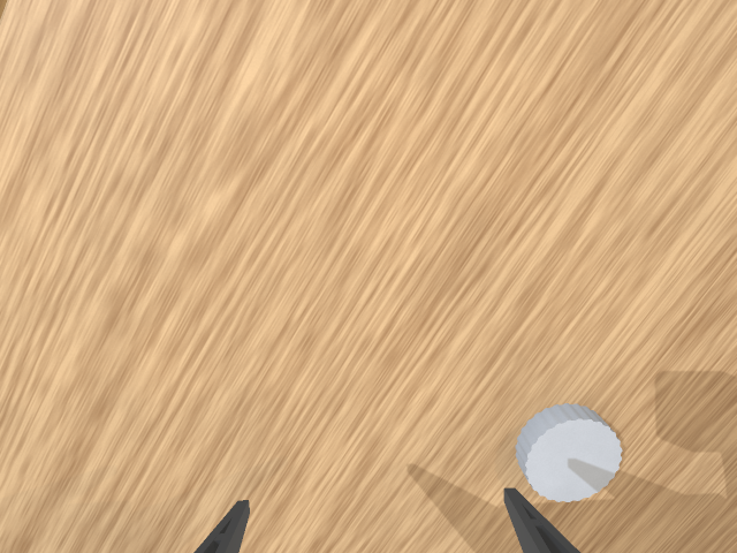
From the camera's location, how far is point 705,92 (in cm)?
21.1

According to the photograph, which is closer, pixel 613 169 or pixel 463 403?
pixel 613 169

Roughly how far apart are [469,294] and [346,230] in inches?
2.65

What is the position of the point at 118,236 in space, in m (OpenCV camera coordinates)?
(-0.111, -0.018, 0.212)

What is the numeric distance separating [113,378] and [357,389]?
119 millimetres

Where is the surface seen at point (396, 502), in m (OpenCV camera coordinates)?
(0.016, 0.125, 0.264)

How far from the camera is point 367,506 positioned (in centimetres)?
26.3

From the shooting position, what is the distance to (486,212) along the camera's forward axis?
220 mm

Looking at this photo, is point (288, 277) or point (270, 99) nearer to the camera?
point (270, 99)

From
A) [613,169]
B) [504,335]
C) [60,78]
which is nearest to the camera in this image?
[60,78]

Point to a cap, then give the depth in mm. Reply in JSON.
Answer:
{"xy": [568, 453], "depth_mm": 244}

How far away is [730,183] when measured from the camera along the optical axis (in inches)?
8.80

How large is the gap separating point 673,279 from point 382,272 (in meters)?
0.144

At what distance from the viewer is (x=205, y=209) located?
211 millimetres

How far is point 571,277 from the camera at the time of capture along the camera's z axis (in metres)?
0.232

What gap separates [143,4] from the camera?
0.611 ft

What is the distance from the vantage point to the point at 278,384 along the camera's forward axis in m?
0.238

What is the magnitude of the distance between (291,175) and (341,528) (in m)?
0.195
